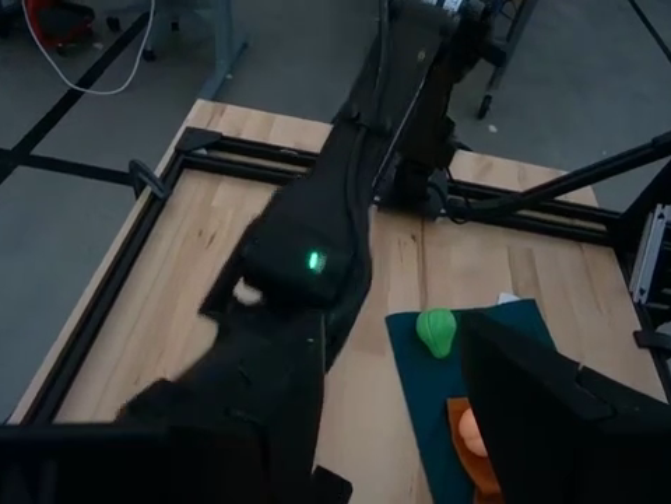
Taking depth into account, the spot at [97, 41] and the spot at [550, 24] are 3.21 m apart.
A string stretched from the spot at [618, 272] to the spot at [502, 213] would measure 0.21 m.
The camera sees the spot at [97, 41] at a depth of 2.52 m.
In camera coordinates, the spot at [11, 39] has a depth of 2.42 m.
